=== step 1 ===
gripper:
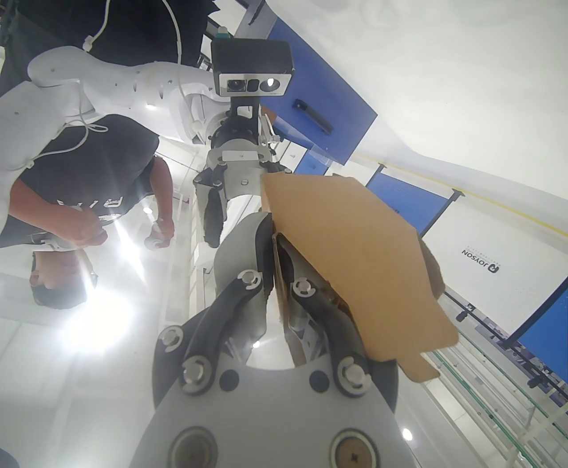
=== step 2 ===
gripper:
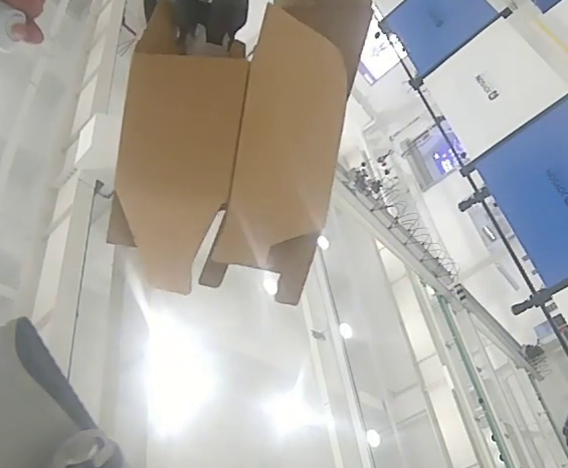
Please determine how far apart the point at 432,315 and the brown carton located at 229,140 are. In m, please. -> 6.667 m
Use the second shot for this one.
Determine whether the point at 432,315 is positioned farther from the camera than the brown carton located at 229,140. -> yep
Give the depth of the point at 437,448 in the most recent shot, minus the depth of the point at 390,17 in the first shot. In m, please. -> 5.197 m
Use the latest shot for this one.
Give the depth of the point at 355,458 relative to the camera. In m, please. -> 4.811 m
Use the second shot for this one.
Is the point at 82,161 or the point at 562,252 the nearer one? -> the point at 562,252
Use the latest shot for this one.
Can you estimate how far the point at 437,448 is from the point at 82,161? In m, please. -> 5.859 m
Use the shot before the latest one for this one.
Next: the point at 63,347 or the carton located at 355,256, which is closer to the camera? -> the carton located at 355,256
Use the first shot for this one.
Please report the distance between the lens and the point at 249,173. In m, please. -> 0.232 m
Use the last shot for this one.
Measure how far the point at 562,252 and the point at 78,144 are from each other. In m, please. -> 6.140 m
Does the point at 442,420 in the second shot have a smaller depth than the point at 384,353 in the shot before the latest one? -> nope
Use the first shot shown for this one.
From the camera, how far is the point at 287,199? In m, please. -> 0.140 m
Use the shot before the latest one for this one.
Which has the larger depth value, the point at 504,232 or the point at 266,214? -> the point at 504,232
